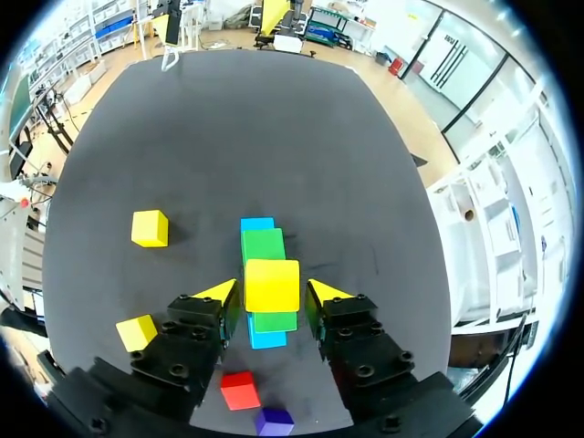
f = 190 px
Operator: does the surface at (238, 91) sit closer to the lens than the surface at (277, 305) does
(yes/no)
Robot: No
Operator: does the surface at (241, 177) sit closer to the lens than the surface at (180, 257) does
(yes/no)
Robot: No
Operator: does the surface at (299, 318) sit closer to the lens than the surface at (430, 117) does
(yes/no)
Robot: Yes
Operator: How much distance lies between the surface at (241, 177) and the surface at (277, 305), point to point (cm)? Just the number.
Robot: 15.7
